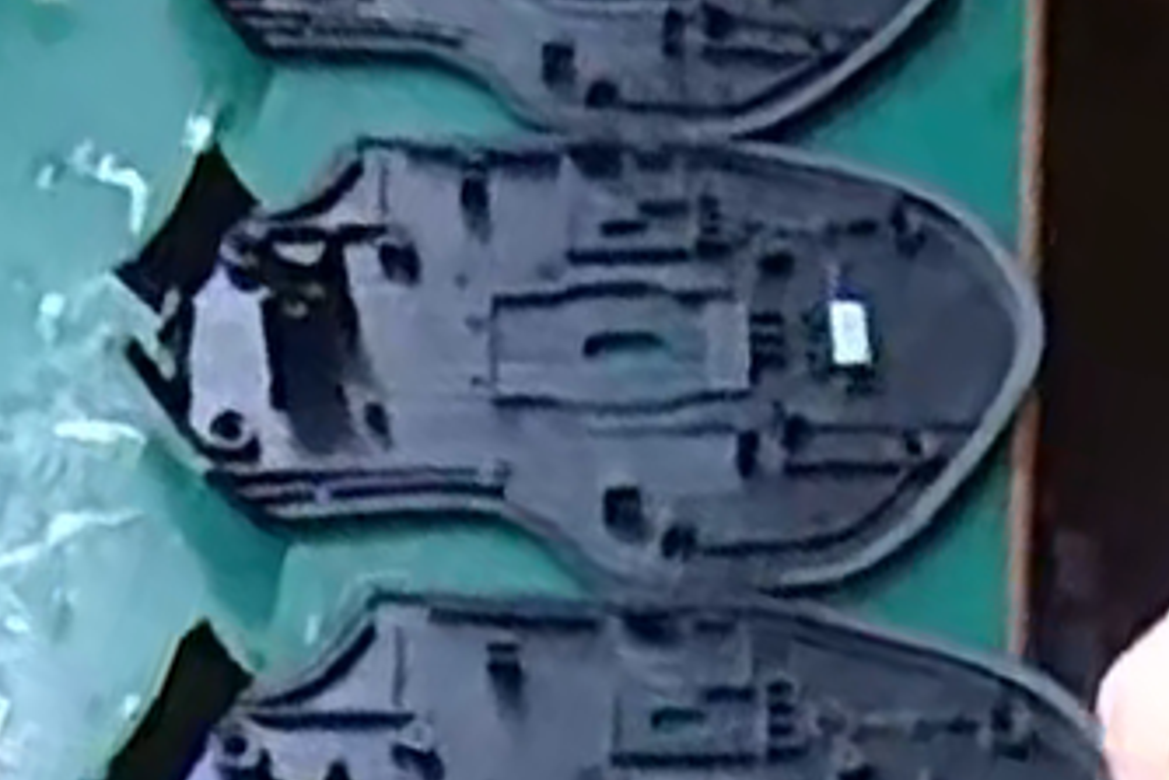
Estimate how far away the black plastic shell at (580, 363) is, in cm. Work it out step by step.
Opposite edges: (116, 268), (1038, 370)
Real span: about 12.4 cm
Span in pixels = sqrt((1038 - 116)^2 + (370 - 268)^2) = 928 px
Focal length: about 2480 px
Distance from the camera = focal length * real span / span in pixels = 2480 * 12.4 / 928 = 33.1 cm
